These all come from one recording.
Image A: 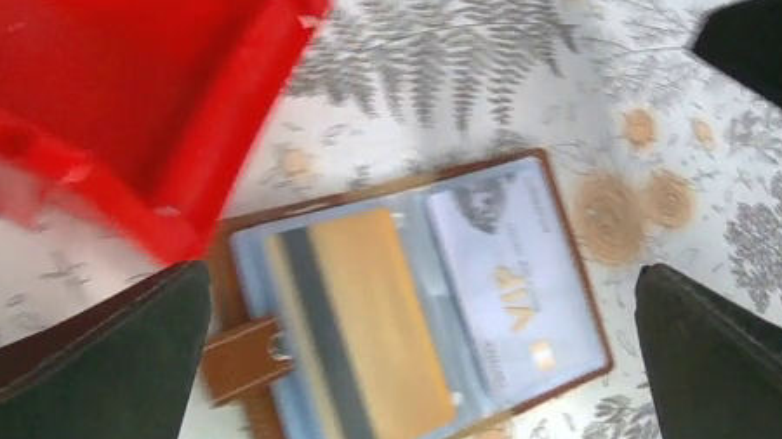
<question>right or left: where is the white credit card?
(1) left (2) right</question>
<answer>2</answer>
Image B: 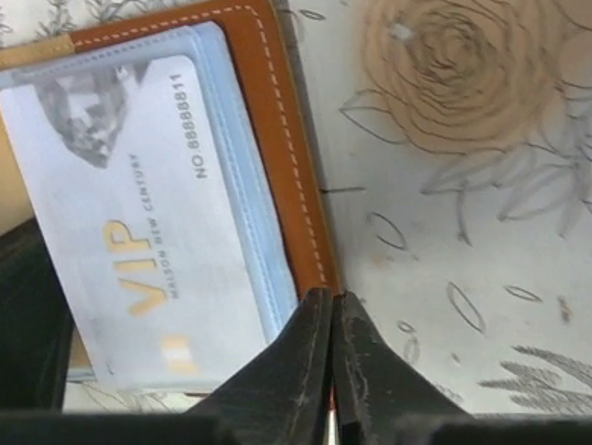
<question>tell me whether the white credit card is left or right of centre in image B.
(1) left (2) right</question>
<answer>1</answer>
